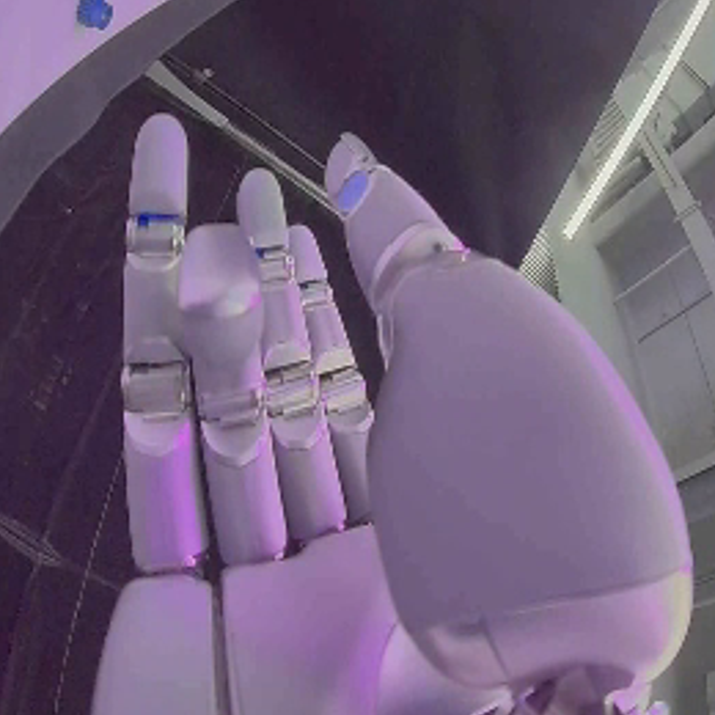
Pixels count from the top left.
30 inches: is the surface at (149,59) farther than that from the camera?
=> no
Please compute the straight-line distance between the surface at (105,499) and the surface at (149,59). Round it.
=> 25 inches or so.
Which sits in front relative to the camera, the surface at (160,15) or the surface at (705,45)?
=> the surface at (160,15)
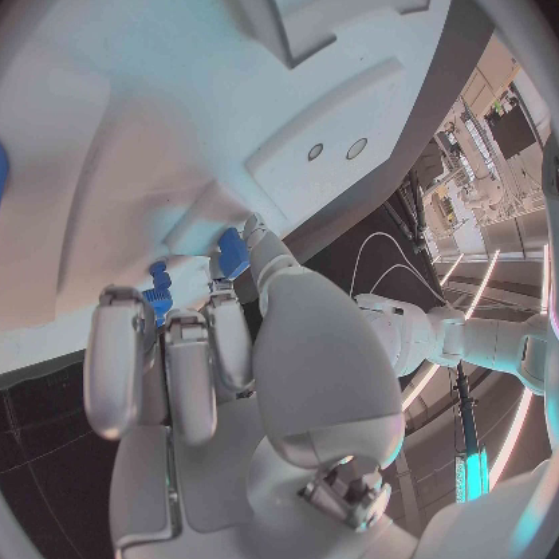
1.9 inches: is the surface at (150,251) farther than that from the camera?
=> yes
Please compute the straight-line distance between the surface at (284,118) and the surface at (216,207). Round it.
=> 2 inches or so.
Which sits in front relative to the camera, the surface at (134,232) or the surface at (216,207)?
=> the surface at (134,232)
